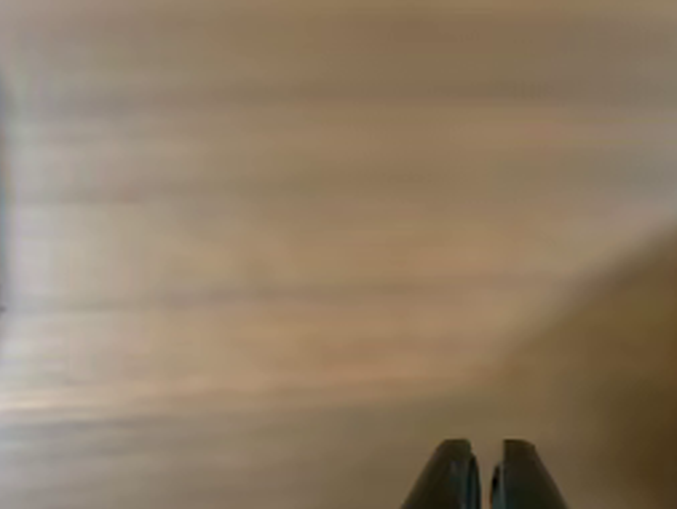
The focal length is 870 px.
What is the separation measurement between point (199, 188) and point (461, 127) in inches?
5.43

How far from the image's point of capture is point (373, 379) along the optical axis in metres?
0.45

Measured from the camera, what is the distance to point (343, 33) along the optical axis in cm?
45.9

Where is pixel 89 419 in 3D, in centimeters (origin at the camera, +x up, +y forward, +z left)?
(-7.5, 44.1, 11.3)

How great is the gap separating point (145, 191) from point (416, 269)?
0.14m

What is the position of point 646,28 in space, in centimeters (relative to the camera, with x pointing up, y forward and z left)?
(12.9, 46.9, -17.6)

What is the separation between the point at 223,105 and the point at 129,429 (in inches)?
6.39

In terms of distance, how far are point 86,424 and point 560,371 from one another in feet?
0.76

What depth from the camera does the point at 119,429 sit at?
441 millimetres

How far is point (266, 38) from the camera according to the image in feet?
1.50

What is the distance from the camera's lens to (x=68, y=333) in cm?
44.3

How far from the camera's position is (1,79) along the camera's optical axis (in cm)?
44.8

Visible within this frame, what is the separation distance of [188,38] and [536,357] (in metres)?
0.24

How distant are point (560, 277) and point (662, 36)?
153 millimetres

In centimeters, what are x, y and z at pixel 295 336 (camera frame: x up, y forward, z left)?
(-4.0, 44.8, 1.9)

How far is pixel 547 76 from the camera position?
464mm

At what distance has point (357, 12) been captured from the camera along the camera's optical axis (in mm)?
460

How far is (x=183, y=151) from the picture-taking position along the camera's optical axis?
45.1cm
